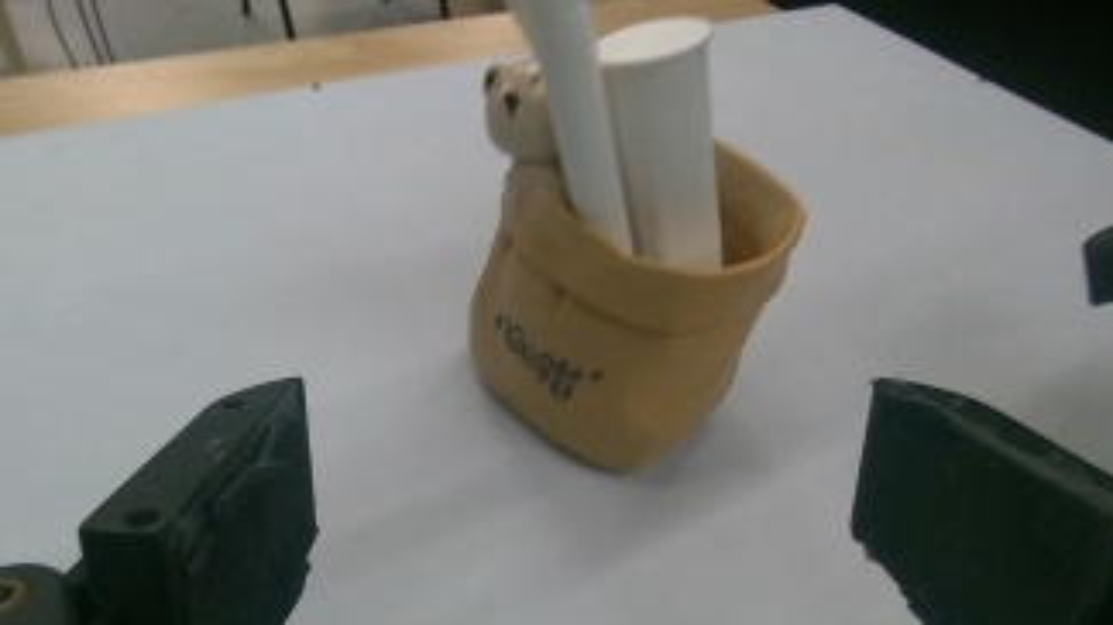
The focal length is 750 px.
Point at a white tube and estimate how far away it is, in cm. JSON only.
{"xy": [650, 53], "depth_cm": 16.2}
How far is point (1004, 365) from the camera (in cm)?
28.3
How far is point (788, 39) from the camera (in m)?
0.489
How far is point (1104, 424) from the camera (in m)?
0.266
